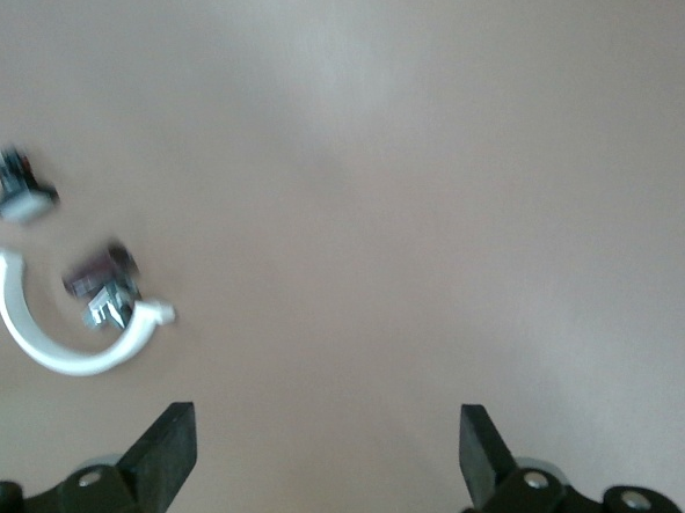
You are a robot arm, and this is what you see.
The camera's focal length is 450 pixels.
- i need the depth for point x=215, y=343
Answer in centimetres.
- ~44.4 cm.
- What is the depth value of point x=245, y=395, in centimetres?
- ~44.4 cm.
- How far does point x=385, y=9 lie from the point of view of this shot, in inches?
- ~15.3 in.
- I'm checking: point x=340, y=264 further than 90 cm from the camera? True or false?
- False.
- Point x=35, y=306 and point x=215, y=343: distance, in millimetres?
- ~200 mm.
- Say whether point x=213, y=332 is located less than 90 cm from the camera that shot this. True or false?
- True.
